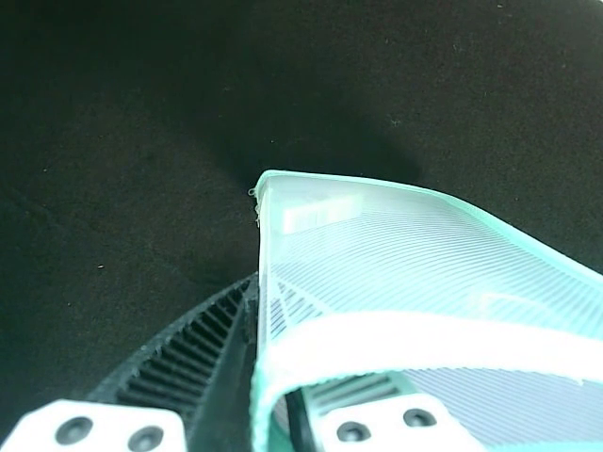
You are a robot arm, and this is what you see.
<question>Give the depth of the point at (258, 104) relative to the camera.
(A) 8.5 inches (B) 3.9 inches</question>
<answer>A</answer>
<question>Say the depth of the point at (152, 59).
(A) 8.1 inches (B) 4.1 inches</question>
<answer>A</answer>
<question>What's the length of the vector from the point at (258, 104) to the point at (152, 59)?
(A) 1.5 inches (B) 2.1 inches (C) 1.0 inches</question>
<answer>B</answer>
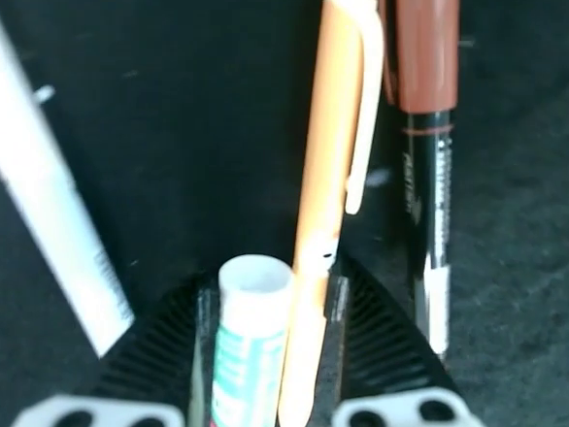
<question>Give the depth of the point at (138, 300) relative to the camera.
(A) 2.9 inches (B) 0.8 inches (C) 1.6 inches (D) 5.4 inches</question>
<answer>D</answer>
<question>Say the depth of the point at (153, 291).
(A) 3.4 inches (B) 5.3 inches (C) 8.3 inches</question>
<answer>B</answer>
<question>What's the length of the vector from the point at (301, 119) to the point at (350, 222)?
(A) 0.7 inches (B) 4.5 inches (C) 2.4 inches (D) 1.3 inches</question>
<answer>D</answer>
